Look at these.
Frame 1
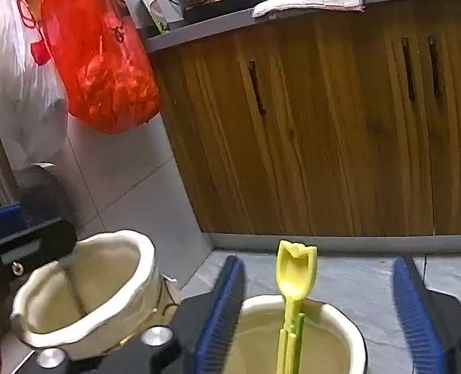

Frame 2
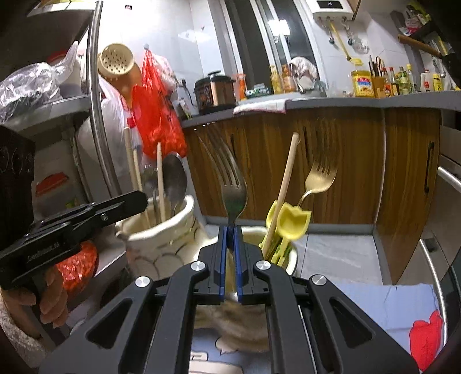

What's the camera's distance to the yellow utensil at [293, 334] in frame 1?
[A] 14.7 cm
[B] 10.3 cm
A

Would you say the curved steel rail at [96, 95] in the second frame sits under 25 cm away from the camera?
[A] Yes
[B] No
B

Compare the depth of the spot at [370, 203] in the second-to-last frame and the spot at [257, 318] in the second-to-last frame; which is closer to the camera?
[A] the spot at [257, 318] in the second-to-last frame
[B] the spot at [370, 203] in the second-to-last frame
A

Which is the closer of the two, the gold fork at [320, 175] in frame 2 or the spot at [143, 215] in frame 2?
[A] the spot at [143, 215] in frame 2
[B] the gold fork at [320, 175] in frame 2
B

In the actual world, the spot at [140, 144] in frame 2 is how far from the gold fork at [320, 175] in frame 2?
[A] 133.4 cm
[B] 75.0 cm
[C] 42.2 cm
B

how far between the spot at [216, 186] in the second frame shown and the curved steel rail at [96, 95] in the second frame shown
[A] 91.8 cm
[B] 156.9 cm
A

